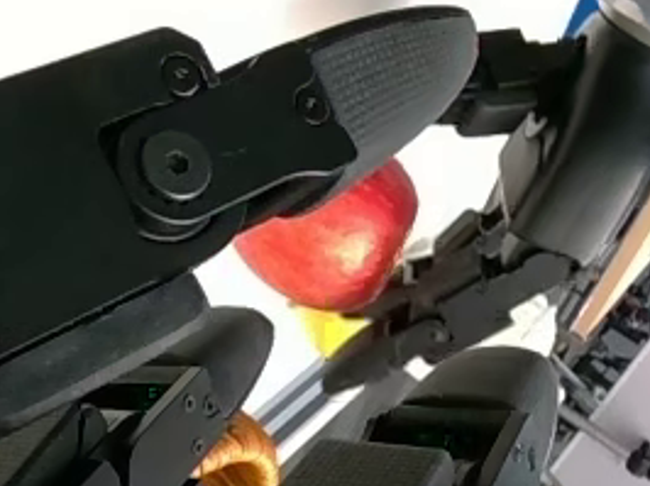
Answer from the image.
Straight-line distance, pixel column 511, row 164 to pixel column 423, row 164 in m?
Going straight from pixel column 511, row 164 to pixel column 423, row 164 covers 0.185 m.
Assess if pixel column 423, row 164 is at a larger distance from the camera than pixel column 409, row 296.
yep
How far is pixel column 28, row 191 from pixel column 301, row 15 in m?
The distance separating pixel column 28, row 191 and pixel column 301, row 15 is roughly 0.319 m.
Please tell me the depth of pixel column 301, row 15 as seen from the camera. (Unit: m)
The z-distance from the camera to pixel column 301, row 15 is 0.383 m.
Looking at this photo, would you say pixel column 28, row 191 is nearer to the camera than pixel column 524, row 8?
yep
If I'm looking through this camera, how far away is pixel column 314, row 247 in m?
From the viewpoint of this photo, pixel column 314, row 247 is 0.392 m away.
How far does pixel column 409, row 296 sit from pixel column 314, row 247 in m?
The distance of pixel column 314, row 247 from pixel column 409, row 296 is about 0.043 m.
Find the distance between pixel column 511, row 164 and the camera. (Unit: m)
The photo places pixel column 511, row 164 at a depth of 0.373 m.
